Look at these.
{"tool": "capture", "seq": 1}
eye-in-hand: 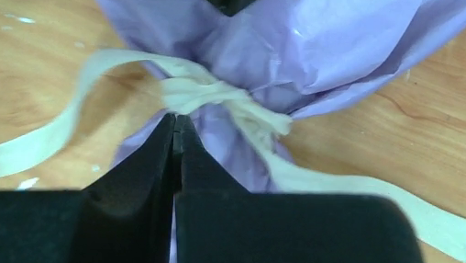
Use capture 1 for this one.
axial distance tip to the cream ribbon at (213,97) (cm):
3.2
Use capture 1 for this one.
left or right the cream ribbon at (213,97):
right
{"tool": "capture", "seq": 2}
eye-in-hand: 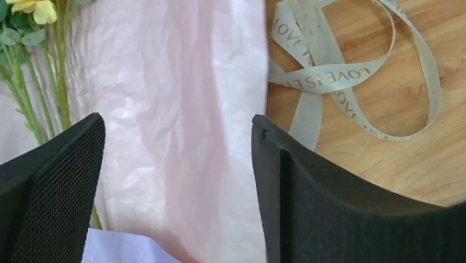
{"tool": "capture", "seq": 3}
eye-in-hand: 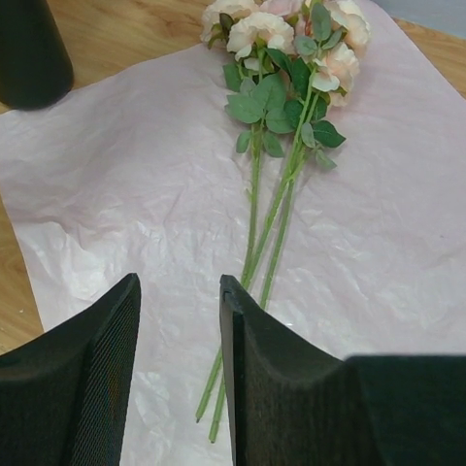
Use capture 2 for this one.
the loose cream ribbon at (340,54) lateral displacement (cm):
right 12.5
